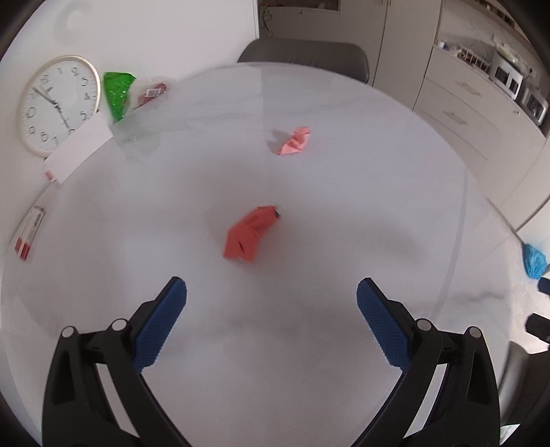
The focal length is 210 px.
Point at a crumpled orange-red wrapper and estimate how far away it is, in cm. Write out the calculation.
Position in the image: (249, 233)
Endpoints: (235, 223), (261, 239)
Apparent span = sqrt((261 - 235)^2 + (239 - 223)^2) = 31 px
True span: about 3.1 cm
Distance = focal length * true span / apparent span = 210 * 3.1 / 31 = 21.0 cm
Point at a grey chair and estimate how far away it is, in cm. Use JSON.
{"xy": [305, 57], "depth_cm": 55.2}
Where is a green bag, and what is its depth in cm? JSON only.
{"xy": [116, 92], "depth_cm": 35.1}
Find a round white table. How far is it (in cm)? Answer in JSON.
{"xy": [343, 192], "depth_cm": 26.4}
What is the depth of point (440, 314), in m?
0.174
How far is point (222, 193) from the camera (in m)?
0.269
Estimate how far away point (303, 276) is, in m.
0.210
